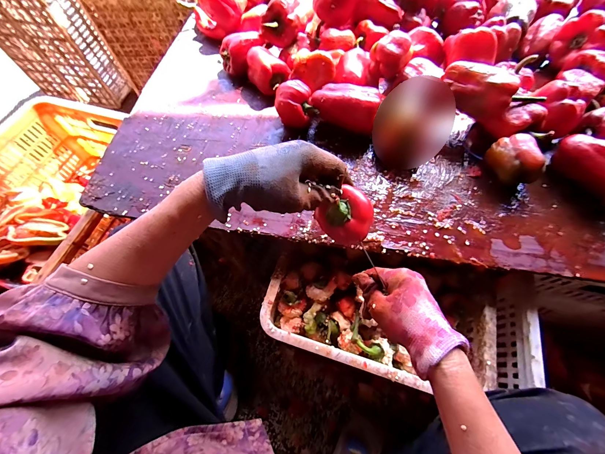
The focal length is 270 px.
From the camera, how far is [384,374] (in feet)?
1.299

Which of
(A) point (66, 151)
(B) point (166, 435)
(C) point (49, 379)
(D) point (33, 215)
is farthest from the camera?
(A) point (66, 151)

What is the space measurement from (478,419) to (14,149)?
98.8 centimetres

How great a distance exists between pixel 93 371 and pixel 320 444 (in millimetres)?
554

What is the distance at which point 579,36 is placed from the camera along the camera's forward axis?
0.538m

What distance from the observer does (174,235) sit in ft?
0.790

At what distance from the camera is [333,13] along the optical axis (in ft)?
1.827

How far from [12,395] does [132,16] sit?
100.7 cm

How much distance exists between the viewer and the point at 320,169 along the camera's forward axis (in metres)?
0.256

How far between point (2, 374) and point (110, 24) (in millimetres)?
1017

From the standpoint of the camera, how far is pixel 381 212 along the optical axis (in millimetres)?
442

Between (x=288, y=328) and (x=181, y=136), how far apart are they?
405 mm

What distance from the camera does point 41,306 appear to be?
0.696 ft

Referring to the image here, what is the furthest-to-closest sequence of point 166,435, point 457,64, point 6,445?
point 457,64 > point 166,435 > point 6,445

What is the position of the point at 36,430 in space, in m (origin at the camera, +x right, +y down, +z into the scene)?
(-0.181, 0.139, 0.187)

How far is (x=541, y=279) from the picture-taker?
512 mm

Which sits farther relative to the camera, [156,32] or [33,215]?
[156,32]

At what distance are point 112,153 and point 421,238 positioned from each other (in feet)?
1.830

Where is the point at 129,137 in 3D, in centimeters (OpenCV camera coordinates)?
(-32.6, -17.0, 51.9)

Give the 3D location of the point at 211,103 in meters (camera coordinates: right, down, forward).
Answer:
(-0.187, -0.253, 0.564)

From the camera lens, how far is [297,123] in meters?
0.499

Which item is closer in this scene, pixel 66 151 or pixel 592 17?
pixel 592 17

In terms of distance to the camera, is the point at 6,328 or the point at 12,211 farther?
the point at 12,211
